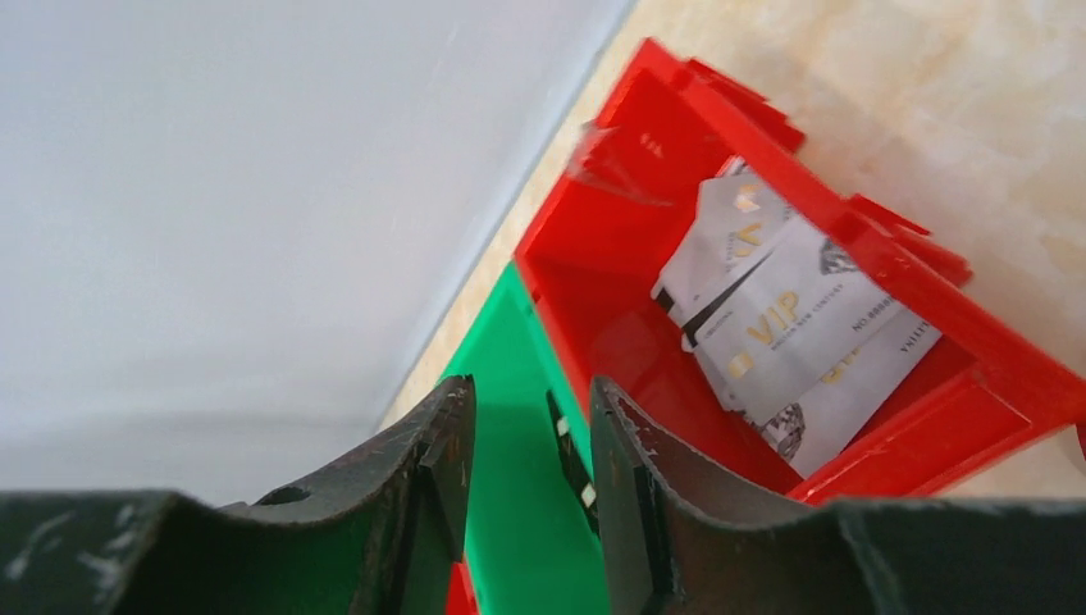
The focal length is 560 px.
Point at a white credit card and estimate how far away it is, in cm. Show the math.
Pixel: (804, 308)
Opposite edges: (743, 278), (831, 367)
Apparent span = sqrt((831 - 743)^2 + (367 - 278)^2) = 125 px
Real span ≈ 5.4 cm
Depth = focal length * real span / apparent span = 560 * 5.4 / 125 = 24.2 cm
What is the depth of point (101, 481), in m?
0.595
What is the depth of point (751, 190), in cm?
25.2
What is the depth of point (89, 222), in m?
0.365
